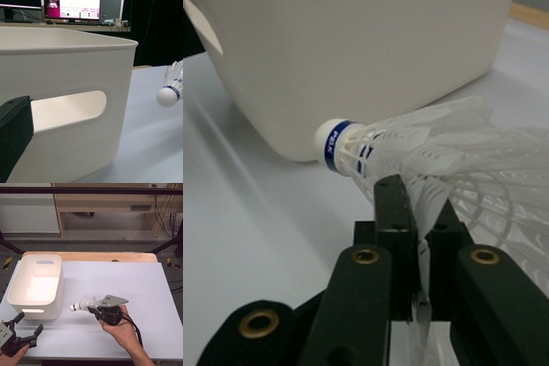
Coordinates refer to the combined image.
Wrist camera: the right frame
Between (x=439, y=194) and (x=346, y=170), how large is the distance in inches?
2.44

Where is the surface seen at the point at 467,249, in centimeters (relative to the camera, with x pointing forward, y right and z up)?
(7.4, 2.3, -1.5)

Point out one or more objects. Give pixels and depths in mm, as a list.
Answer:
- bin (360, 52): 218 mm
- shuttlecock (452, 174): 141 mm

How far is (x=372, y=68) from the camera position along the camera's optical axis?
0.765ft

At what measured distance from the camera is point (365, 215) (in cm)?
22.7

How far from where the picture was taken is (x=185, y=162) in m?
0.284

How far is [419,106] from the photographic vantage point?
293 millimetres

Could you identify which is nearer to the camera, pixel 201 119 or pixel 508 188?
pixel 508 188

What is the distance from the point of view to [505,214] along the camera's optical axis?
0.454ft

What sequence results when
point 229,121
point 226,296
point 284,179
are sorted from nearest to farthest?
point 226,296 → point 284,179 → point 229,121

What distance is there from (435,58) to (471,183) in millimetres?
157

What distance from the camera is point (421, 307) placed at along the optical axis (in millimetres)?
78

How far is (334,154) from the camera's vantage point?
0.150 metres

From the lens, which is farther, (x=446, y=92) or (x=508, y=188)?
(x=446, y=92)

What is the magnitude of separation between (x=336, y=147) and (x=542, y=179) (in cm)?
9.3

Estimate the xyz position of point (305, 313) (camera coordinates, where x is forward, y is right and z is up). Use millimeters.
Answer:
(62, -11, -24)

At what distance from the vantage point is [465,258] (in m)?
0.070

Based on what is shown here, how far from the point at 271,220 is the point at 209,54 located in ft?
0.474
